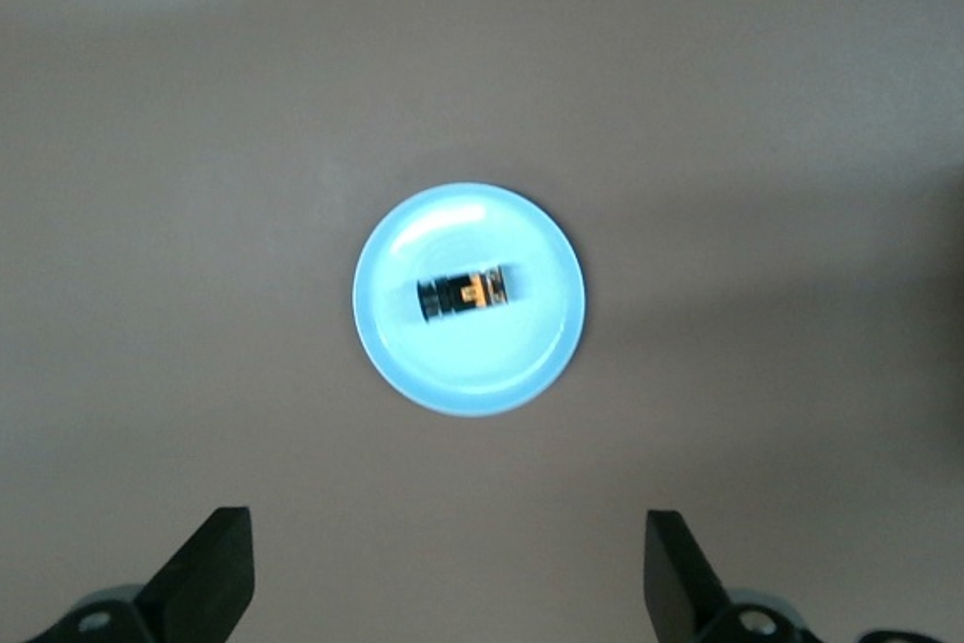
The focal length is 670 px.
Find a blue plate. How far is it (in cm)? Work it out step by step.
Location: (476, 363)
Edges: (468, 184), (468, 415)
Apparent size = 415 - 184 = 231 px
Physical size ≈ 18.5 cm
Depth = focal length × physical size / apparent size = 670 × 18.5 / 231 = 53.7 cm
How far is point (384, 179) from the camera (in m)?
0.54
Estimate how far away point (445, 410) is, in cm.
54.2
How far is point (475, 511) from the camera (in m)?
0.57
